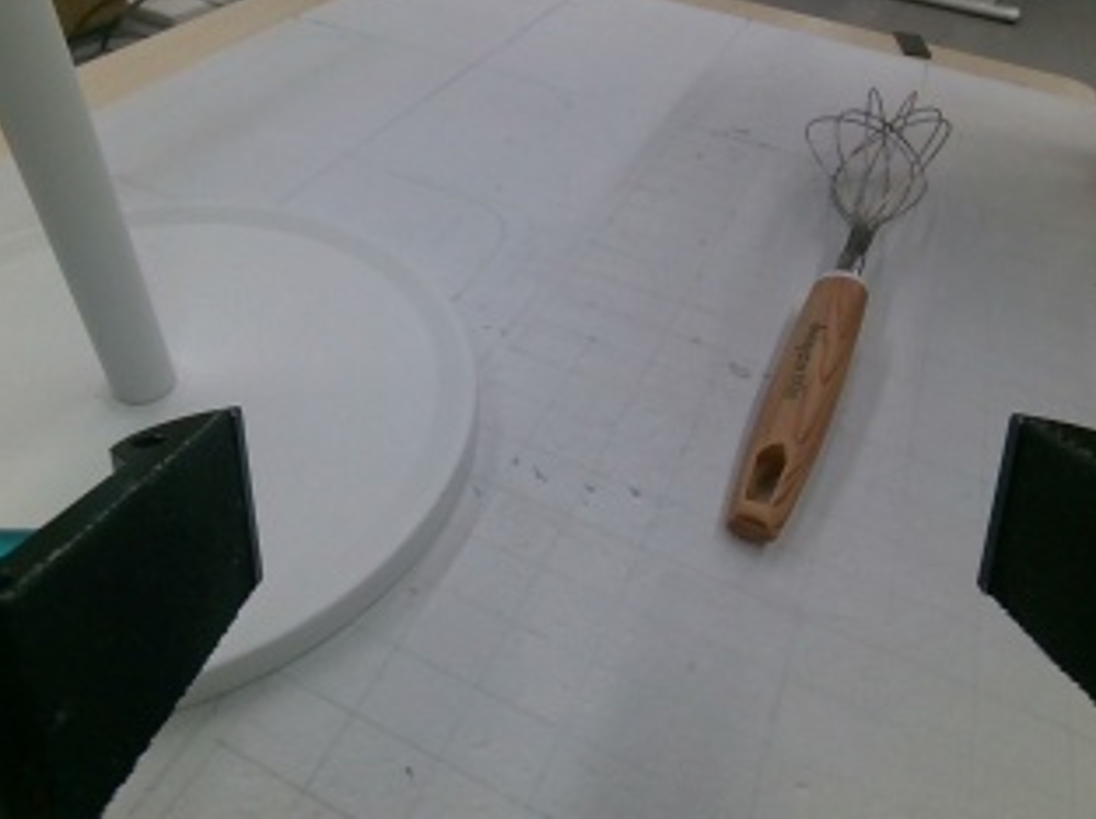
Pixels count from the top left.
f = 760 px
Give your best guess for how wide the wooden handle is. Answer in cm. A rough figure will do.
2 cm.
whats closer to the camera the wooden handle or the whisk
The wooden handle.
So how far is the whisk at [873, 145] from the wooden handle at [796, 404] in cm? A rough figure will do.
26 cm.
